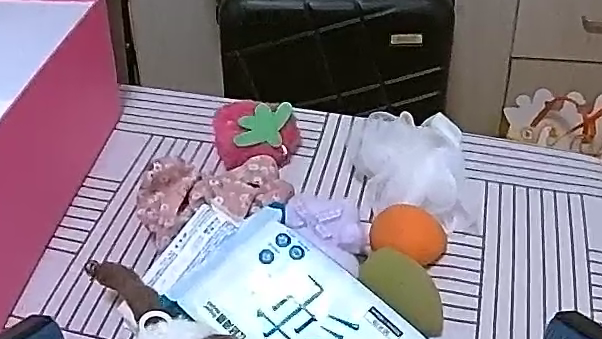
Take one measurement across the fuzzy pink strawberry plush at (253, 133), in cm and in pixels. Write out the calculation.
Physical size ≈ 6.2 cm
Edge pixels: (213, 135), (298, 131)
Size in pixels = √((298 − 213)² + (135 − 131)²) = 85 px
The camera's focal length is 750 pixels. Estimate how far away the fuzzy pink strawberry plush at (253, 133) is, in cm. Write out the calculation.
Distance = focal length × physical size ÷ size in pixels = 750 × 6.2 ÷ 85 = 54.7 cm
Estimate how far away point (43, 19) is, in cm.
54.8
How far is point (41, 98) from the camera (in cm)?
44.3
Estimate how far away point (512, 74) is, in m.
1.37
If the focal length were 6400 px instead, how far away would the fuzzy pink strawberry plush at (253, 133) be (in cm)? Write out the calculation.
Distance = focal length × physical size ÷ size in pixels = 6400 × 6.2 ÷ 85 = 466.8 cm
